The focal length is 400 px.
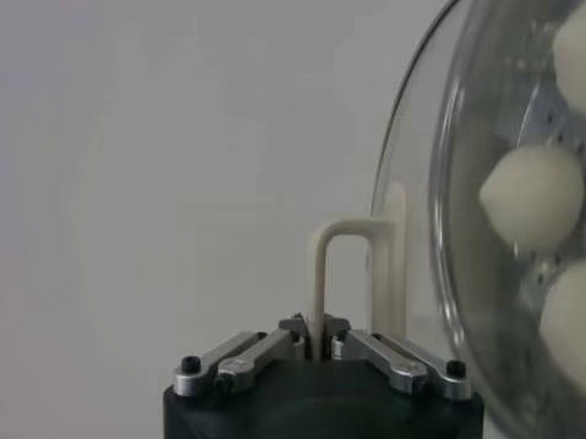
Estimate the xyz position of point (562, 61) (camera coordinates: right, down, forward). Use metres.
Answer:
(0.154, -0.090, 0.227)

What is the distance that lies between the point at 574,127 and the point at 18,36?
0.642 metres

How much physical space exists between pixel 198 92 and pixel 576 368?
1.678ft

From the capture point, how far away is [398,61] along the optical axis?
547mm

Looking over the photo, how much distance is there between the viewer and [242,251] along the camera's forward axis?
0.535m

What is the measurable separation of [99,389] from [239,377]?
46.7 centimetres

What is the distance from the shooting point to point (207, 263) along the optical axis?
0.534m

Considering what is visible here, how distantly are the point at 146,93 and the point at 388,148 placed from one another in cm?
33.5

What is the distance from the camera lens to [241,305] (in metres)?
0.532

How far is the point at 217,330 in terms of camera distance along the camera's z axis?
53.0 centimetres

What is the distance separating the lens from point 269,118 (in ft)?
1.786

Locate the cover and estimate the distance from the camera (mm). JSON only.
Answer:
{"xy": [460, 143], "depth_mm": 318}

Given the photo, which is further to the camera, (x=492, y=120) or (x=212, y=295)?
(x=212, y=295)

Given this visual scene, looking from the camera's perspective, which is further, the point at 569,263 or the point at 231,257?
the point at 231,257

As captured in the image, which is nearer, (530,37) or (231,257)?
(530,37)

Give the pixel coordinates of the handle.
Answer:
(318, 268)

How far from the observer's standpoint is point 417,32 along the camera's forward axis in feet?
1.798

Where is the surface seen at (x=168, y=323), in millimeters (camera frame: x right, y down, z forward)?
(-165, 137, 529)

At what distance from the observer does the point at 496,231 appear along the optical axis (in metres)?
0.308
